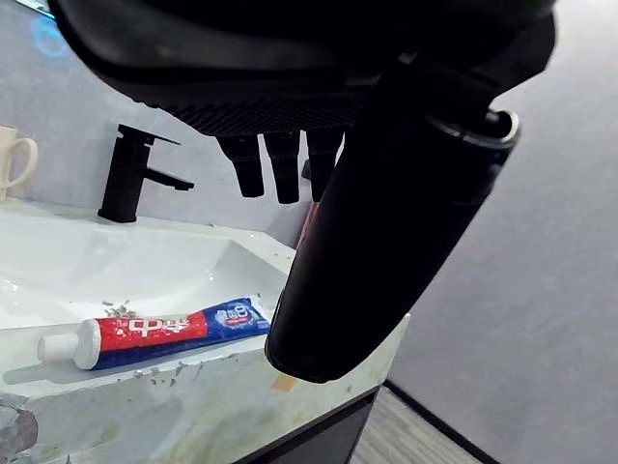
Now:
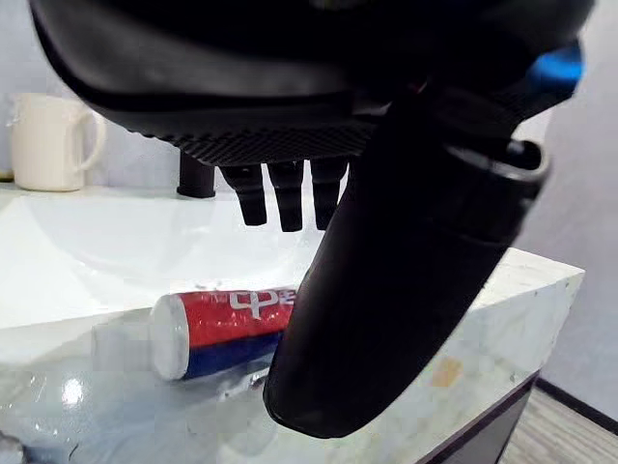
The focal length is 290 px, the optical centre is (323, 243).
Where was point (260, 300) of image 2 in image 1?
[149, 325]
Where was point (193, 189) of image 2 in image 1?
[115, 213]
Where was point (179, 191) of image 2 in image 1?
[99, 214]
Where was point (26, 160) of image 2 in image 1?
out of view
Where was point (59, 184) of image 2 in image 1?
out of view
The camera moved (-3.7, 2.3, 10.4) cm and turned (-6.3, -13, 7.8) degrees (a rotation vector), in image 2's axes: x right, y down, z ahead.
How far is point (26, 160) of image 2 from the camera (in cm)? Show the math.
In image 1: out of view, so can't triangulate
Estimated depth ~ 38.3 cm
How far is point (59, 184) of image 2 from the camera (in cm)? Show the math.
In image 1: out of view, so can't triangulate
Estimated depth ~ 39.2 cm
